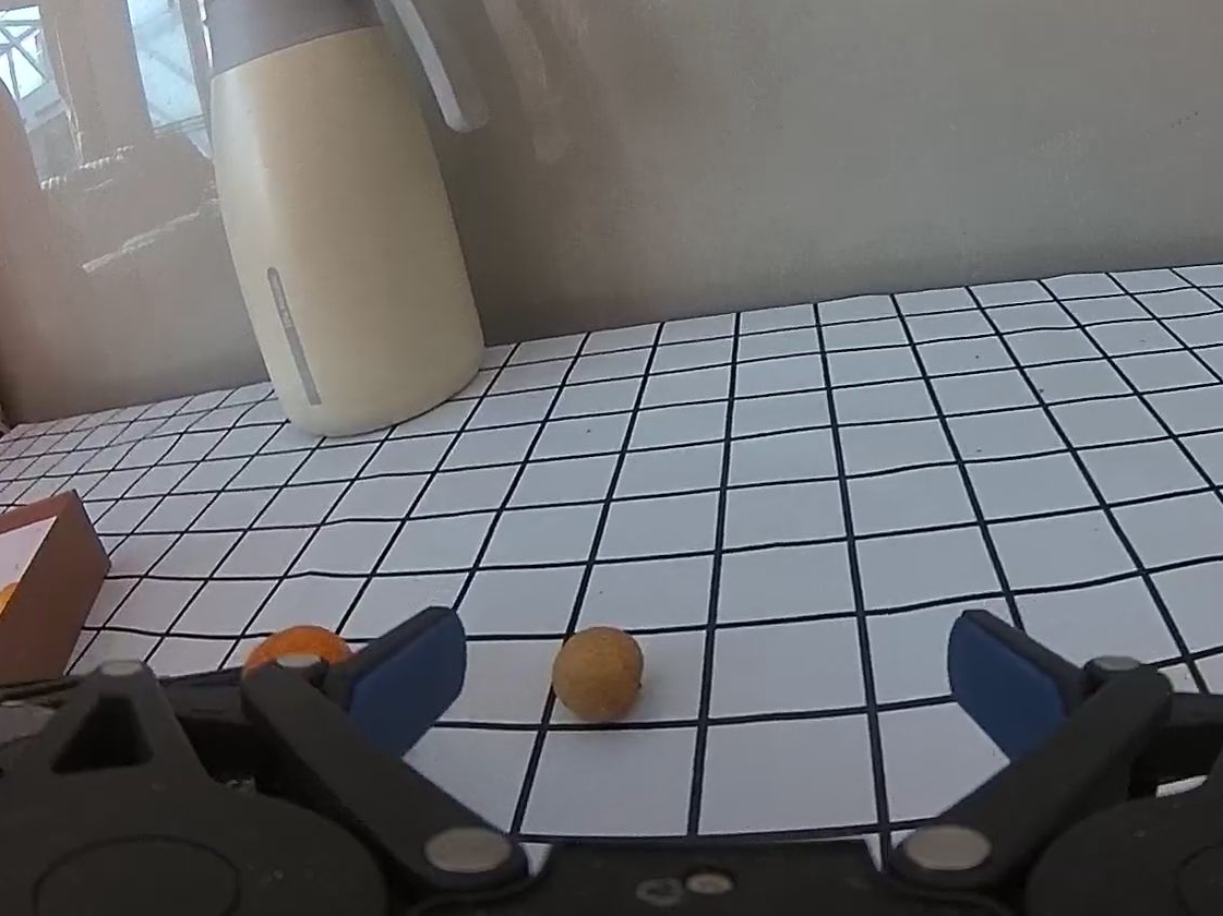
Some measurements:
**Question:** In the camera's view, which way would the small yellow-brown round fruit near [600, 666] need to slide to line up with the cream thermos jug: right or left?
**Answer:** left

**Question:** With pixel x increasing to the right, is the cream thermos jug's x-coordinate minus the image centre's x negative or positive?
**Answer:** negative

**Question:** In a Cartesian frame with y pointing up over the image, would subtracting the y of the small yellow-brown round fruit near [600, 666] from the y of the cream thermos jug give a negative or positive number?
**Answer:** positive

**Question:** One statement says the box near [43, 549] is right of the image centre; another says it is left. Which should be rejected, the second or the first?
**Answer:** the first

